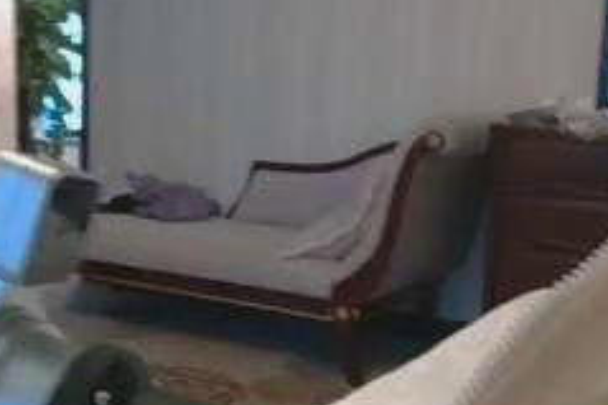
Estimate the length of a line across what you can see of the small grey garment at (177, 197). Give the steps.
Physical size ≈ 31.6 cm
Edges: (136, 197), (212, 197)
Size in pixels = 212 - 136 = 76 px
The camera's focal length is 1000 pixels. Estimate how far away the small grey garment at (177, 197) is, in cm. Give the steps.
Depth = focal length · physical size / size in pixels = 1000 · 31.6 / 76 = 415.8 cm
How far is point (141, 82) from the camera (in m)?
4.477
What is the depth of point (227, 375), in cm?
334.3
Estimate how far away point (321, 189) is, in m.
3.994
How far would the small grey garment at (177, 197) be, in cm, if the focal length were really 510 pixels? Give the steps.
Depth = focal length · physical size / size in pixels = 510 · 31.6 / 76 = 212.1 cm
